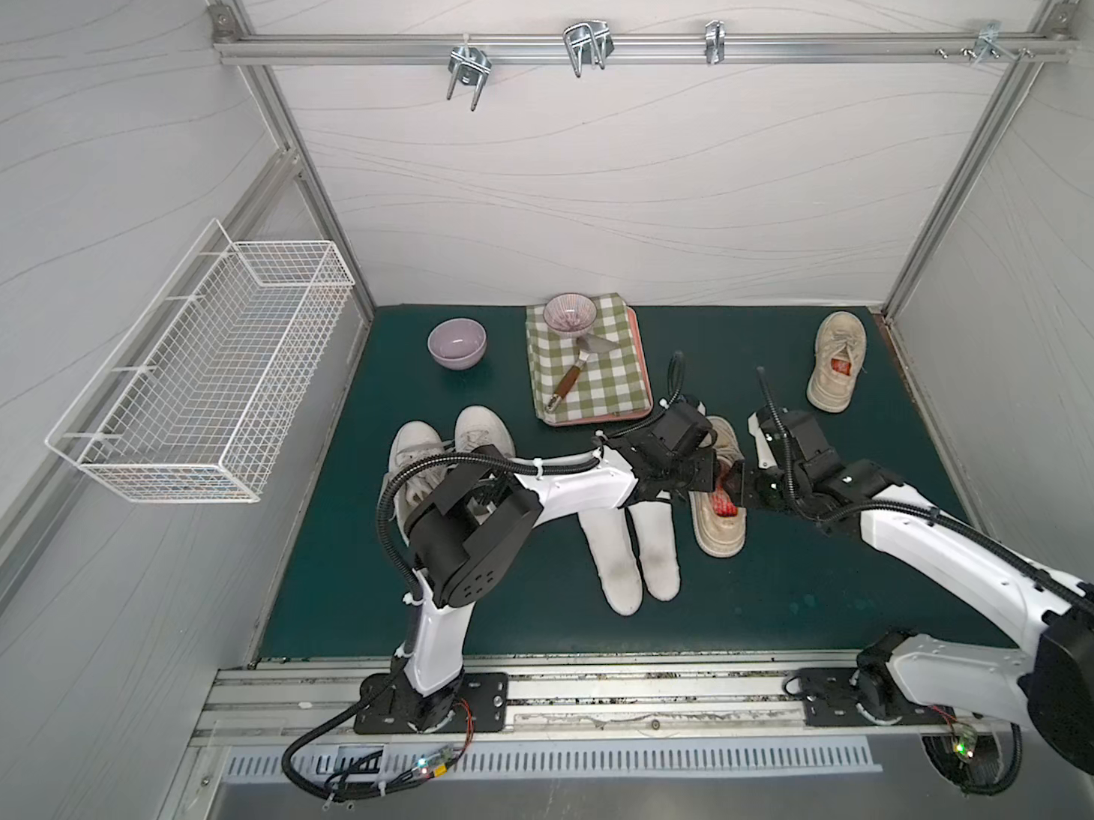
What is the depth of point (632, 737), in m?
0.73
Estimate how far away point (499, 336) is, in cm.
114.0
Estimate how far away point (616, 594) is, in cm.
84.2
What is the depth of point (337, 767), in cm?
72.4
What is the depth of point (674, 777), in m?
0.71
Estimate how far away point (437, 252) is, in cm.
114.9
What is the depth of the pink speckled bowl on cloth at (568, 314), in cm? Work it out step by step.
Edge pixels: (541, 314), (596, 314)
Real size ≈ 11.9 cm
Apparent size = 596 − 541 = 55 px
Focal length ≈ 550 px
Distance from the camera = focal length × real size ÷ apparent size = 550 × 11.9 ÷ 55 = 119.0 cm
